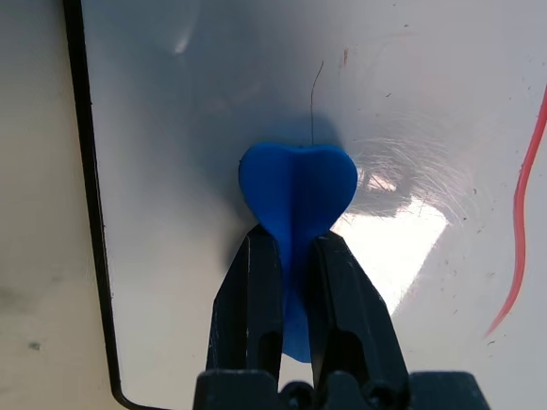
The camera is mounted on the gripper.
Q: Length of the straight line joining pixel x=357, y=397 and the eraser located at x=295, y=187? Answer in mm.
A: 64 mm
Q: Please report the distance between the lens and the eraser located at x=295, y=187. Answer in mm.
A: 113 mm
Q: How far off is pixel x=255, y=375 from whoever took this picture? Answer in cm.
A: 6.3 cm
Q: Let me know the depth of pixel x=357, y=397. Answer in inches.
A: 2.5 in
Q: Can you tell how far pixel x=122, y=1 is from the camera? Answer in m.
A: 0.106 m
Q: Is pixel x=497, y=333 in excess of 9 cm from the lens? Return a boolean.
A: true
